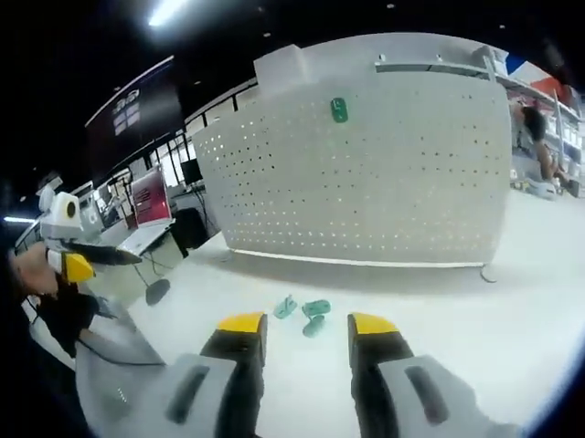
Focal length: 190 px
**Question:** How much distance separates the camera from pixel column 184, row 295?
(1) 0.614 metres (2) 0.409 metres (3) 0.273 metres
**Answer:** 2

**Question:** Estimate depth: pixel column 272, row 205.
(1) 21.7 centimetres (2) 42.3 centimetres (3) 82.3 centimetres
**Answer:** 2

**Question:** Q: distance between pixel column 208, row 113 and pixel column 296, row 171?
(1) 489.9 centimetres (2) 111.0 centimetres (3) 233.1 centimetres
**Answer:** 1

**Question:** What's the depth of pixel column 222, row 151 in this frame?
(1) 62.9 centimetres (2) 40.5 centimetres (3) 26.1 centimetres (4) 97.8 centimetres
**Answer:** 2

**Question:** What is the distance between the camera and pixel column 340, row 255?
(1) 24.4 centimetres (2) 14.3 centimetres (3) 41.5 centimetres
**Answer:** 3

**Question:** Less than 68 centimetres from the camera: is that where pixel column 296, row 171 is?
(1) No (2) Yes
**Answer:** 2

